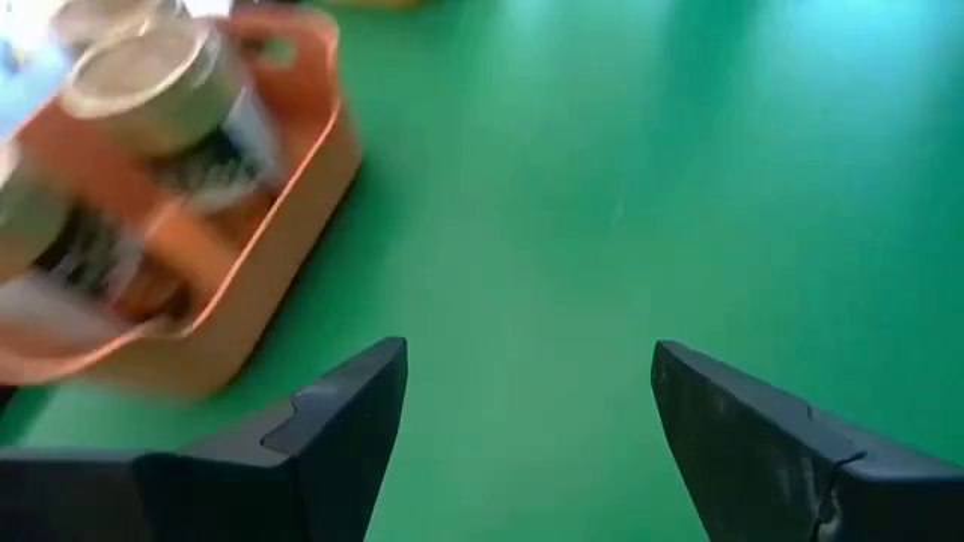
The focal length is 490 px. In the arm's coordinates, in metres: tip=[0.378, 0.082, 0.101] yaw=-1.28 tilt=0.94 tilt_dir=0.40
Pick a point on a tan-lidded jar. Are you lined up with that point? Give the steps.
Tan-lidded jar: at (158, 88)
Going straight down, the gripper lands at: (554, 469)
Error right in the image ≈ -0.131 m
Error up in the image ≈ 0.113 m
Image right, in the arm's axes = (cos(yaw), sin(yaw)) = (cos(-1.28), sin(-1.28)) = (0.287, -0.958)
Image up, in the arm's axes = (-sin(yaw), cos(yaw)) = (0.958, 0.287)
Move = error right * image right + error up * image up = -0.131 * (0.287, -0.958) + 0.113 * (0.958, 0.287) = (0.071, 0.158) m
New position = tip + move = (0.378, 0.082) + (0.071, 0.158) = (0.449, 0.240) m
Distance to move = sqrt(0.071^2 + 0.158^2) = 0.173 m
Lined up (within 0.02 m)? 0.173 >= 0.02, so no
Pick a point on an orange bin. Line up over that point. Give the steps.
Orange bin: at (183, 360)
Going straight down, the gripper lands at: (554, 469)
Error right in the image ≈ -0.151 m
Error up in the image ≈ 0.040 m
Image right, in the arm's axes = (cos(yaw), sin(yaw)) = (cos(-1.28), sin(-1.28)) = (0.287, -0.958)
Image up, in the arm's axes = (-sin(yaw), cos(yaw)) = (0.958, 0.287)
Move = error right * image right + error up * image up = -0.151 * (0.287, -0.958) + 0.040 * (0.958, 0.287) = (-0.005, 0.156) m
New position = tip + move = (0.378, 0.082) + (-0.005, 0.156) = (0.373, 0.238) m
Distance to move = sqrt((-0.005)^2 + 0.156^2) = 0.156 m
Lined up already (within 0.02 m)? 0.156 >= 0.02, so no
